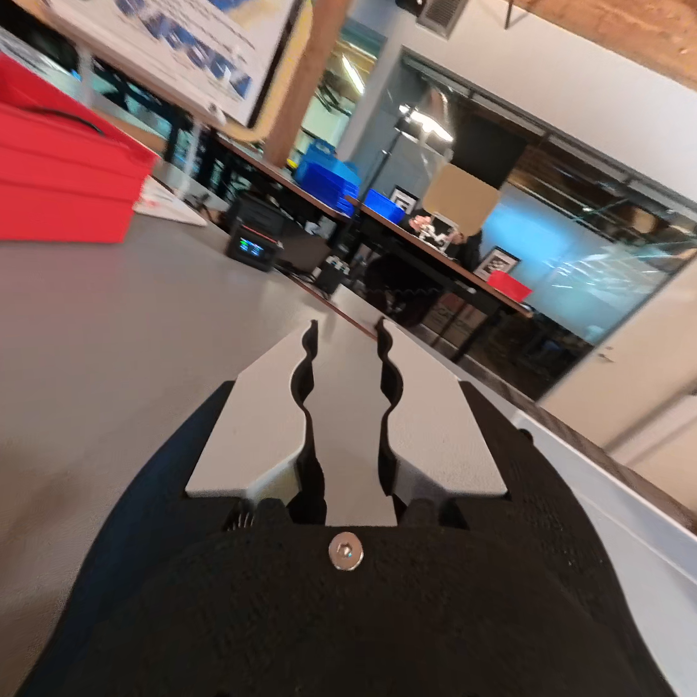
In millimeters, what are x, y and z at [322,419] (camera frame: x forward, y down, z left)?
(265, 64, 23)

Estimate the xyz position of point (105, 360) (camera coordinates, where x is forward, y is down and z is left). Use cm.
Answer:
(19.8, 0.8, 16.4)

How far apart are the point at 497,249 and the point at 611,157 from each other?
1.754 meters

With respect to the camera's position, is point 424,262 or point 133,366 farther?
point 424,262

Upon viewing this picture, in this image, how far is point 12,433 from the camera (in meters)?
0.140

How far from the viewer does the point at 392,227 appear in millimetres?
1595

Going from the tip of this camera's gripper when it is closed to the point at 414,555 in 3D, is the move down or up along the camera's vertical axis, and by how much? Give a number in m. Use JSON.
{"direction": "down", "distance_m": 0.049}

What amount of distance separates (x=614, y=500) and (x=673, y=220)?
4.216 meters

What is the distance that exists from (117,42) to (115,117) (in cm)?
32.6

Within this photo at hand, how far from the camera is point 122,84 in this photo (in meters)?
2.134

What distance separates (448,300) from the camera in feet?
12.463

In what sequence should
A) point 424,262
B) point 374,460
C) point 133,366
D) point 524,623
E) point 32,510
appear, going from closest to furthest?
1. point 524,623
2. point 32,510
3. point 133,366
4. point 374,460
5. point 424,262

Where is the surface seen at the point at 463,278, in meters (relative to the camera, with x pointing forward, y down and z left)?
(1.646, -0.391, -0.649)

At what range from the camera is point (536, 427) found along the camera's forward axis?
0.807 ft

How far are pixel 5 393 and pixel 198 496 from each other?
0.171m

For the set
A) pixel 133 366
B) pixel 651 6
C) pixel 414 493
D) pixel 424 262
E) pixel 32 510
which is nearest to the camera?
pixel 414 493

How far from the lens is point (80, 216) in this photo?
0.267 meters

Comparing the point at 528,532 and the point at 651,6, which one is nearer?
the point at 528,532

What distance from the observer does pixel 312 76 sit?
2.413 metres

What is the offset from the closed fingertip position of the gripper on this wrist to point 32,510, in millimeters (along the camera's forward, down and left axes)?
(-31, 82, 132)

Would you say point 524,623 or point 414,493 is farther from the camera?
point 414,493

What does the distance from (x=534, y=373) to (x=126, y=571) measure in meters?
4.303

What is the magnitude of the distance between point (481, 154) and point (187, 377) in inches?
63.98

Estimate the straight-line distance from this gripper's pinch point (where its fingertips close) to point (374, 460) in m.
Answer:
0.154

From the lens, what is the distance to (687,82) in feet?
8.290

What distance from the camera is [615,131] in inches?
110.15

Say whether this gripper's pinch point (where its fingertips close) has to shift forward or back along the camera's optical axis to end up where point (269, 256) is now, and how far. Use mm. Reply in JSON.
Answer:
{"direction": "forward", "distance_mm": 314}
